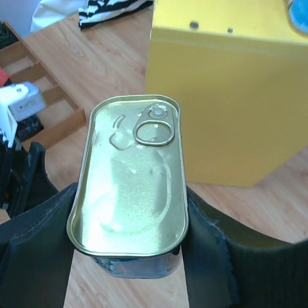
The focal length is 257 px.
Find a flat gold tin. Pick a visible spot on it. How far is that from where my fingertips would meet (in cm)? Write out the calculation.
Where the fingertips would meet: pixel (129, 189), depth ≈ 14.9 cm
Flat gold tin: pixel (129, 165), depth ≈ 13.0 cm
Forward = object depth − fingertip depth = 13.0 − 14.9 = -1.9 cm
Right of the fingertips ≈ 0.1 cm
Down from the fingertips ≈ -1.5 cm
Straight-line distance = √(forward² + right² + down²) = √((-1.9)² + 0.1² + (-1.5)²) = 2.4 cm
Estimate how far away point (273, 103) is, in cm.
28.7
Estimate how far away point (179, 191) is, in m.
0.120
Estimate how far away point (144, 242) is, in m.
0.107
